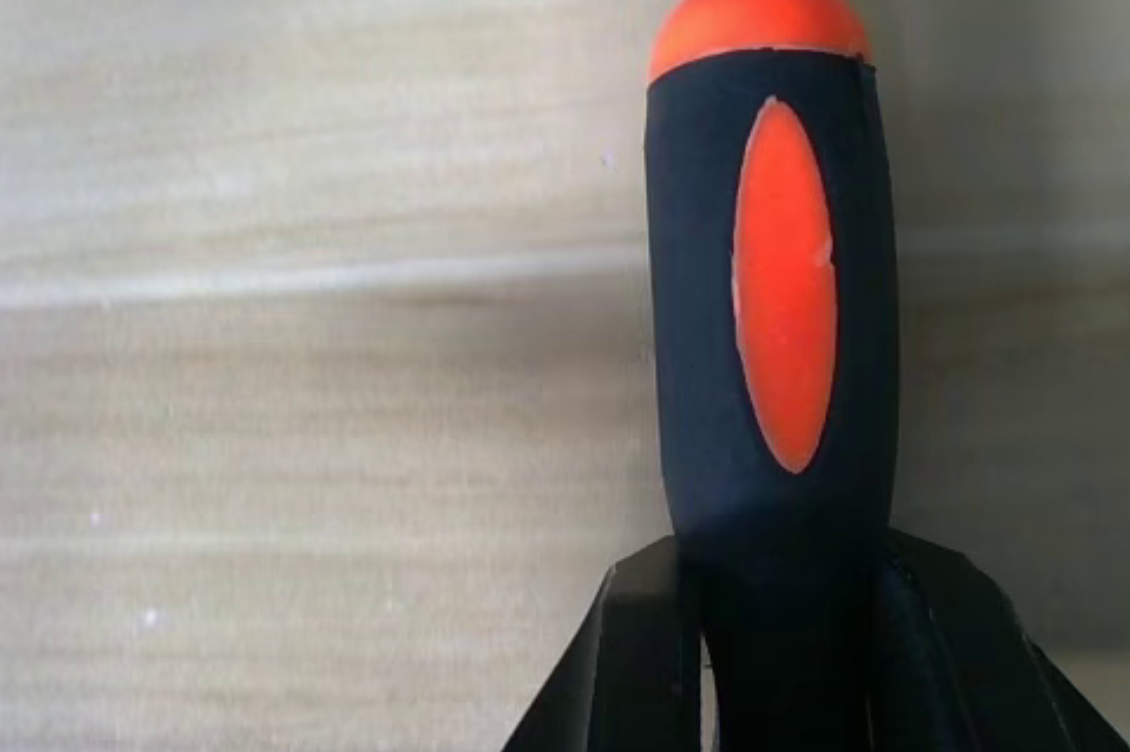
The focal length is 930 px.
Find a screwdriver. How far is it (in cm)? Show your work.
Position in the image: (770, 359)
Edges: (671, 512), (887, 500)
Span in the image = sqrt((887 - 671)^2 + (512 - 500)^2) = 216 px
Actual span: about 2.1 cm
Depth = focal length * actual span / span in the image = 930 * 2.1 / 216 = 9.0 cm
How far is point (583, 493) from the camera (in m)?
0.114
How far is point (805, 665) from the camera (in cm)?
8.7
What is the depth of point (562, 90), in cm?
11.5
